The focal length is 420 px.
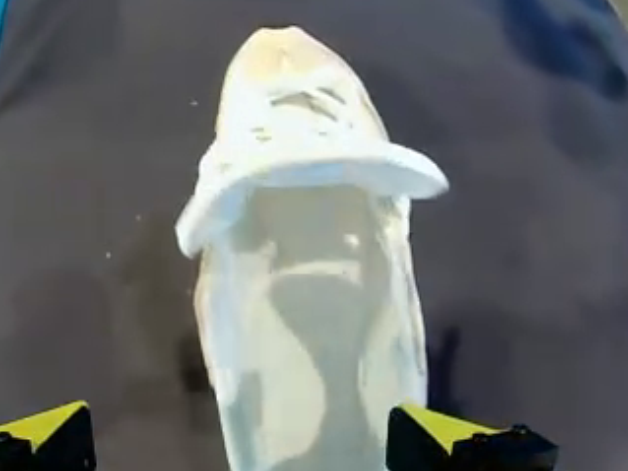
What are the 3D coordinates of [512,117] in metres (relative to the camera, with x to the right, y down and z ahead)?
(0.152, -0.088, 0.280)

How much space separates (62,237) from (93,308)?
0.06 metres

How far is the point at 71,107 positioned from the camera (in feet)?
0.91

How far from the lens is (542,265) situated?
25.6 centimetres

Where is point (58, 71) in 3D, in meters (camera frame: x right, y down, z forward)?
(-0.210, -0.143, 0.285)

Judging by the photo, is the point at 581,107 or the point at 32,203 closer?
the point at 32,203

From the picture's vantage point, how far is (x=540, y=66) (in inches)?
11.50

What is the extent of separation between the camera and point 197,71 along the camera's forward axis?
0.930ft

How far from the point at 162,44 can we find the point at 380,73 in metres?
0.17

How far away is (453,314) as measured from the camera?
0.25m

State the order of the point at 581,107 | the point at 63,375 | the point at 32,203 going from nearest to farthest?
the point at 63,375, the point at 32,203, the point at 581,107

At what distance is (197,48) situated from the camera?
28.8 centimetres

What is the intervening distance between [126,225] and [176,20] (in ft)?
0.57

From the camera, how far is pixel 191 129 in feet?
0.89

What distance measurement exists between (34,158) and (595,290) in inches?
17.13

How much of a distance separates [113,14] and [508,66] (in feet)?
1.10

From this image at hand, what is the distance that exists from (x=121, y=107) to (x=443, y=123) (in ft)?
0.77

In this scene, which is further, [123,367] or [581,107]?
[581,107]

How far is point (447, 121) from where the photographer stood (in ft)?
0.91

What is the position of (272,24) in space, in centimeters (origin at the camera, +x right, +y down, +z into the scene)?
(-2.7, -16.4, 29.3)

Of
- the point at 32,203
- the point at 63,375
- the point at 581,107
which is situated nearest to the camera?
the point at 63,375

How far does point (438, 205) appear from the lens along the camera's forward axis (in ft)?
0.86

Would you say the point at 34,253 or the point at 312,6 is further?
the point at 312,6
